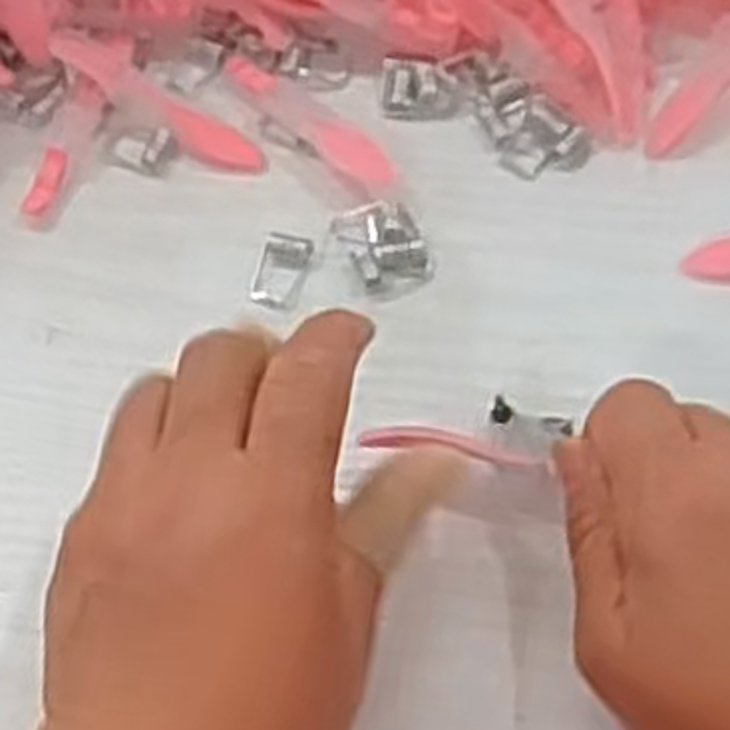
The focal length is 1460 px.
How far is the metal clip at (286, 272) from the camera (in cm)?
45.0
